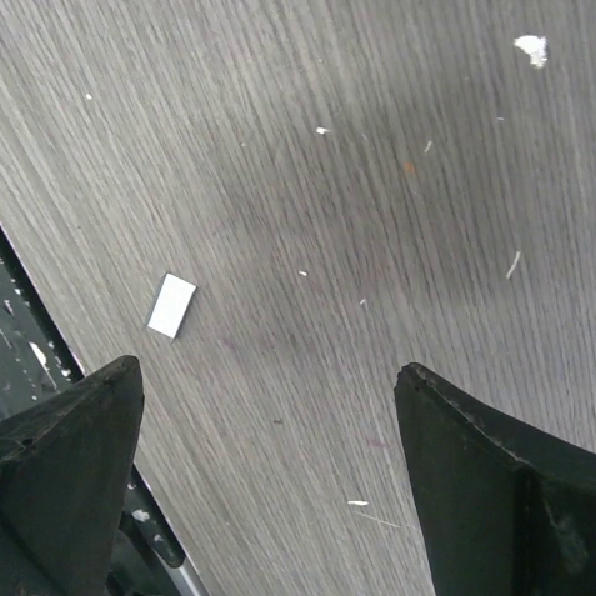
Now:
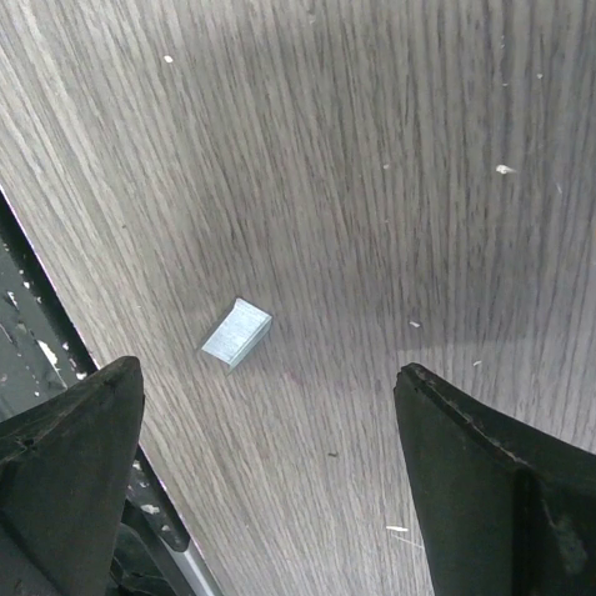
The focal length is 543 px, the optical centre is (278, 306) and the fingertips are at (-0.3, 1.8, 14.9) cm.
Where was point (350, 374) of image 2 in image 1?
[268, 331]
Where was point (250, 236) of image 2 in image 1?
[166, 218]
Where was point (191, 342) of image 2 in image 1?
[142, 322]
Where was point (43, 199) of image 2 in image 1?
[22, 216]
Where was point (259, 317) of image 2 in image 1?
[186, 288]
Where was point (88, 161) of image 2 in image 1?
[49, 180]
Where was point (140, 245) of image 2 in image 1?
[92, 240]
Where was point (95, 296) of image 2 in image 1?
[67, 293]
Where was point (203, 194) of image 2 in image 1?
[127, 190]
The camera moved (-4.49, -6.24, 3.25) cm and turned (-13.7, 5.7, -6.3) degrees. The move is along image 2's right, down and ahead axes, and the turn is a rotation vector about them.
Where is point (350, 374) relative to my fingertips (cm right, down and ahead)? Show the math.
Match in image 1: (268, 331)
Lens distortion: small
Corrected for the turn = (268, 331) rotated by (13.7, -5.7, 6.3) degrees = (217, 195)
Shift in y = 195 - 374 = -179 px
Pixels from centre = 195 - 306 = -111 px
Depth = (focal length × move down - pixels from centre × move ahead) / shift = (543 × (-6.24) - (-111) × 3.25) / (-179) = (-3388.32 - (-360.75)) / (-179) = -3027.57 / (-179) = 16.9 cm
Right of the camera = (x - centre x) × depth / focal length = (350 - 278) × 16.9 / 543 = 2.2 cm
Down from the camera = (y - centre y) × depth / focal length = (374 - 306) × 16.9 / 543 = 2.1 cm
From the fingertips = (right, down, depth) - fingertips = (2.2, 2.1, 16.9) - (-0.3, 1.8, 14.9) = (2.5, 0.3, 2.0) cm
Between the fingers? maybe
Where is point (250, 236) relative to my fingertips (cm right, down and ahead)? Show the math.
Match in image 1: (166, 218)
Lens distortion: small
Corrected for the turn = (166, 218) rotated by (13.7, -5.7, 6.3) degrees = (116, 56)
Shift in y = 56 - 236 = -180 px
Pixels from centre = 56 - 306 = -250 px
Depth = (focal length × move down - pixels from centre × move ahead) / shift = (543 × (-6.24) - (-250) × 3.25) / (-180) = (-3388.32 - (-812.5)) / (-180) = -2575.82 / (-180) = 14.3 cm
Right of the camera = (x - centre x) × depth / focal length = (250 - 278) × 14.3 / 543 = -0.7 cm
Down from the camera = (y - centre y) × depth / focal length = (236 - 306) × 14.3 / 543 = -1.8 cm
From the fingertips = (right, down, depth) - fingertips = (-0.7, -1.8, 14.3) - (-0.3, 1.8, 14.9) = (-0.4, -3.6, -0.6) cm
Between the fingers? no
